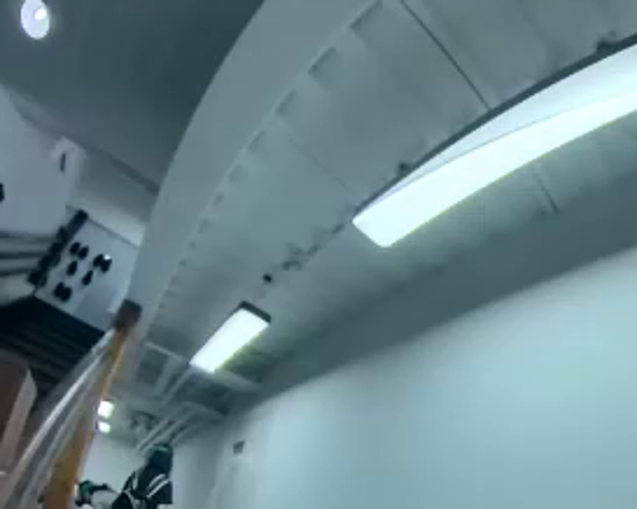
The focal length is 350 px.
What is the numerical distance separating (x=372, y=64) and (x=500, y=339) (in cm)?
115.2

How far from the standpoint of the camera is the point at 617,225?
3.564 feet

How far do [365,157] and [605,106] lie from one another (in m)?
0.979

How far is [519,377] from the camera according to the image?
104.5cm

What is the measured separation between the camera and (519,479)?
31.38 inches

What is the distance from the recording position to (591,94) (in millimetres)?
793

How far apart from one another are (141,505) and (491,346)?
2.790 m

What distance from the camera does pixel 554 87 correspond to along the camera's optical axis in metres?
0.830

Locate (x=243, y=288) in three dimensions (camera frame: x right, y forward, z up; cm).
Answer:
(-50.2, 252.2, -21.3)

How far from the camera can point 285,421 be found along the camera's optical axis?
2.390m

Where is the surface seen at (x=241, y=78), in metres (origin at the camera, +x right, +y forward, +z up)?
(-0.277, 1.282, 0.593)

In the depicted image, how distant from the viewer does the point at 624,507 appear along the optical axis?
492 millimetres

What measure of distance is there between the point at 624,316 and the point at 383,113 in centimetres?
117.4

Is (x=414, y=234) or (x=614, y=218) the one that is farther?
(x=414, y=234)

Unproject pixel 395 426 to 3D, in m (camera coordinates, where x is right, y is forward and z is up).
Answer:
(0.310, 1.428, -0.752)

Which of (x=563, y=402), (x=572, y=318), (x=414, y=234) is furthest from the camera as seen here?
(x=414, y=234)

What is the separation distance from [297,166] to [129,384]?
131.67 inches

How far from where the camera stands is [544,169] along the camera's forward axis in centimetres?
133.3

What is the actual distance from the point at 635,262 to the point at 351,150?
1222mm

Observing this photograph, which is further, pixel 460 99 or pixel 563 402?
pixel 460 99

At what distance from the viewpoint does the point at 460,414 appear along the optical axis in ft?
3.817

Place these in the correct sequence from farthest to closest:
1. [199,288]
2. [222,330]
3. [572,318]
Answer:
[199,288], [222,330], [572,318]

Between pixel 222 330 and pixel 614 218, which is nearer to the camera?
pixel 614 218
